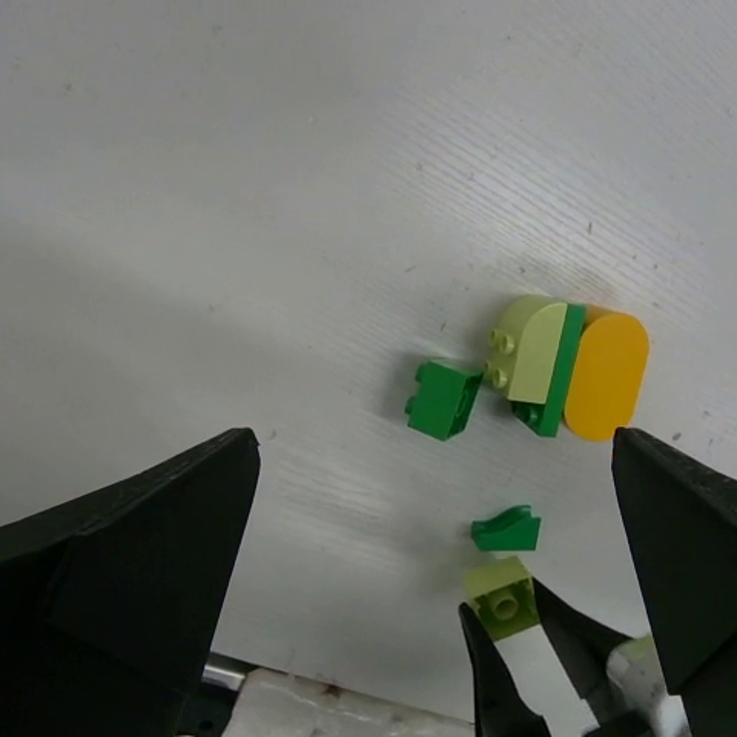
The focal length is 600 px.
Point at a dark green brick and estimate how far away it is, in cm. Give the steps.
Pixel: (444, 398)
Endpoints: (431, 437), (452, 366)
Apparent size = sqrt((452 - 431)^2 + (437 - 366)^2) = 74 px
Real size ≈ 3.3 cm
Depth = focal length * real size / apparent size = 600 * 3.3 / 74 = 26.8 cm
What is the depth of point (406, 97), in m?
0.259
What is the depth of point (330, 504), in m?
0.297
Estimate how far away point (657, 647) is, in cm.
12.1
